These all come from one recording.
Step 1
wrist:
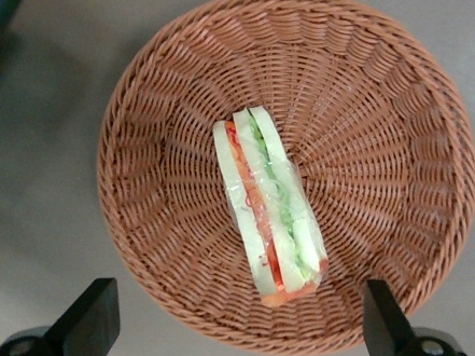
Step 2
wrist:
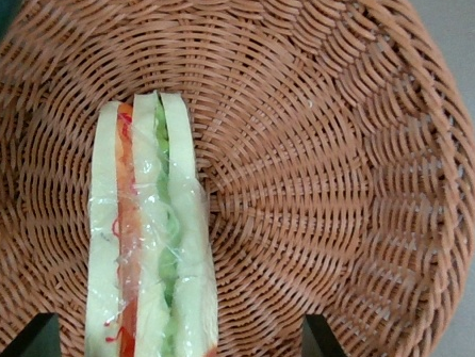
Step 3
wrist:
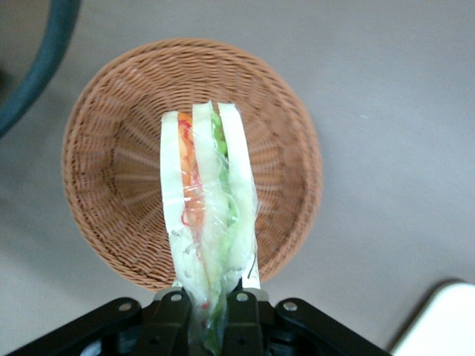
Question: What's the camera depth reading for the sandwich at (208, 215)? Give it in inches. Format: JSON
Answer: {"value_in": 5.3}

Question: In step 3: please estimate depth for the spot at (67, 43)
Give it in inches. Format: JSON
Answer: {"value_in": 14.0}

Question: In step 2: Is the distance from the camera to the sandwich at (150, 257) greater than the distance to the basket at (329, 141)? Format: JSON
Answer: {"value": false}

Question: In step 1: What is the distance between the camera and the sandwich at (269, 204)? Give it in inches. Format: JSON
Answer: {"value_in": 11.1}

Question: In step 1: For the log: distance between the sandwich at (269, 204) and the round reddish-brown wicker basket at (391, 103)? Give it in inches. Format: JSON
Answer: {"value_in": 5.5}

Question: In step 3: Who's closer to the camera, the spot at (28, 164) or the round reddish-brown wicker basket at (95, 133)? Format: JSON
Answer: {"value": "round reddish-brown wicker basket at (95, 133)"}

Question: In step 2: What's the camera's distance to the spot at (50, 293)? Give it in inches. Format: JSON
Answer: {"value_in": 10.2}

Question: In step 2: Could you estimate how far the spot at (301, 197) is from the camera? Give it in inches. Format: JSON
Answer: {"value_in": 9.5}

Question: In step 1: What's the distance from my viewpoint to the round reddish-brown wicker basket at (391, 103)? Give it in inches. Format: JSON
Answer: {"value_in": 13.0}

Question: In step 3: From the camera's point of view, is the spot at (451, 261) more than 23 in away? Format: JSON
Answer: {"value": false}

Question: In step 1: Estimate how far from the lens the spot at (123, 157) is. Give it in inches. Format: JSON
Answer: {"value_in": 13.6}

